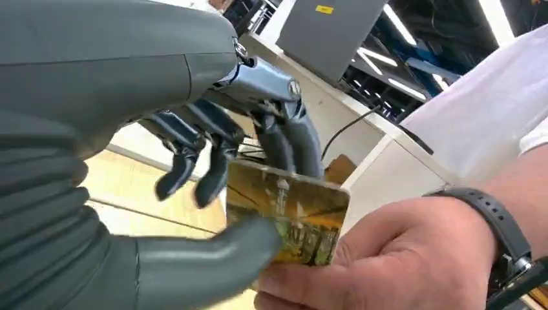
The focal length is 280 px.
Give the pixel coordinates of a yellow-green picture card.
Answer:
[292, 211]

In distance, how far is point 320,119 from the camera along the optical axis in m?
0.708
